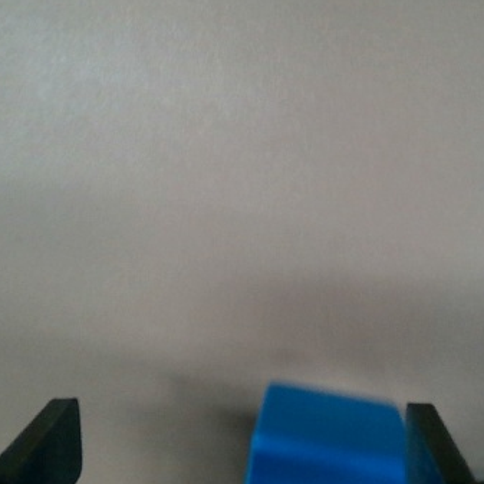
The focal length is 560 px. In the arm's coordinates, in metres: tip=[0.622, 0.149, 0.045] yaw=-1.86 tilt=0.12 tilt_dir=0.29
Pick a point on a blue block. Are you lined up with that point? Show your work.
Blue block: pixel (326, 470)
Going straight down, the gripper lands at: (263, 371)
Error right in the picture ≈ 0.023 m
Error up in the picture ≈ -0.016 m
Picture right, in the arm's axes = (cos(yaw), sin(yaw)) = (cos(-1.86), sin(-1.86)) = (-0.285, -0.958)
Picture up, in the arm's axes = (-sin(yaw), cos(yaw)) = (0.958, -0.285)
Move = error right · picture right + error up · picture up = 0.023 · (-0.285, -0.958) + (-0.016) · (0.958, -0.285) = (-0.022, -0.017) m
Target = tip + move = (0.622, 0.149) + (-0.022, -0.017) = (0.600, 0.132) m
Length of the move = √((-0.022)² + (-0.017)²) = 0.028 m
Lined up (within 0.02 m)? 0.028 ≥ 0.02, so no
